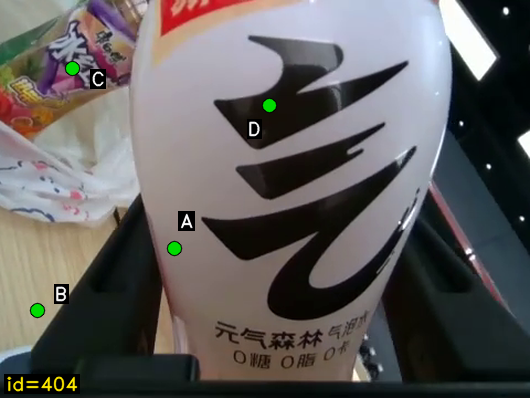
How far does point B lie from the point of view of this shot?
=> 23.5 cm.
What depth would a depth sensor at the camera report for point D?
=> 5.9 cm.
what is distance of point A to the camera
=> 7.6 cm.
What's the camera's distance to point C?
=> 21.6 cm.
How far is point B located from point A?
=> 21.8 cm.
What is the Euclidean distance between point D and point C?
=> 20.8 cm.
